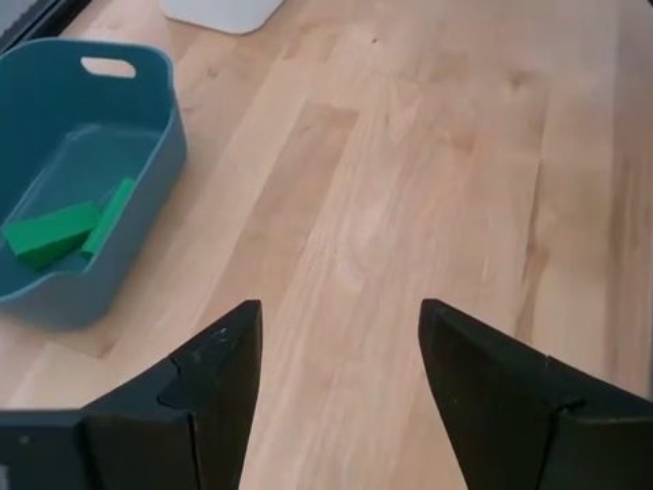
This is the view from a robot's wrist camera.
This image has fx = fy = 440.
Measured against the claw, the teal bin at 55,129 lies left.
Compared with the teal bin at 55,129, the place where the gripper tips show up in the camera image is lower.
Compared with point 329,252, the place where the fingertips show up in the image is lower.
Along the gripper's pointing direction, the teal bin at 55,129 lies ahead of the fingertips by 27.9 centimetres.
